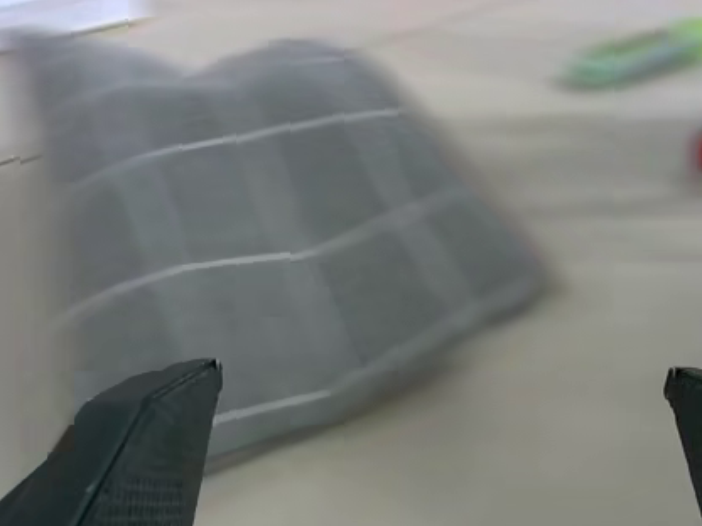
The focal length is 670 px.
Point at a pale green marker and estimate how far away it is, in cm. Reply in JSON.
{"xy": [689, 41], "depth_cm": 37.1}
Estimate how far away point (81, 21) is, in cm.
40.4
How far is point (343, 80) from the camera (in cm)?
25.2
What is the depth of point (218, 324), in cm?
17.5
